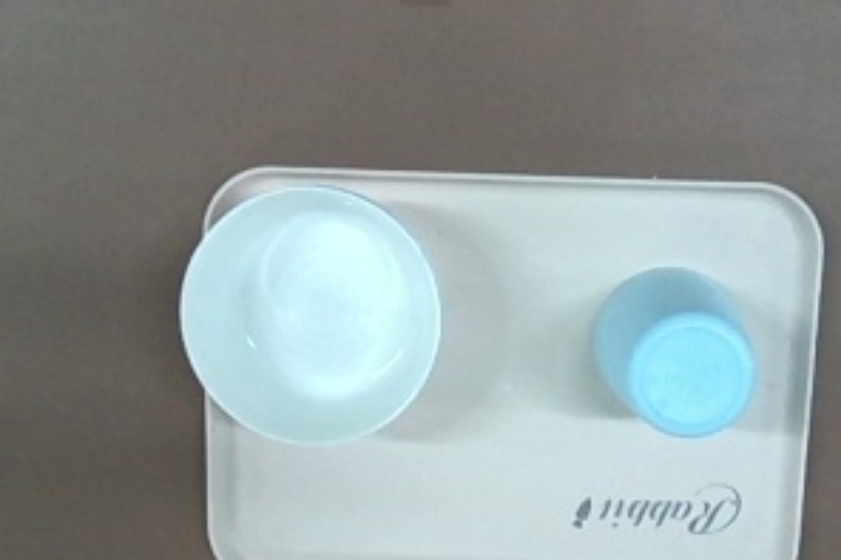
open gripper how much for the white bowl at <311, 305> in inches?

4.6

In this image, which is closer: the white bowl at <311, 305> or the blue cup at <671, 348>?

blue cup

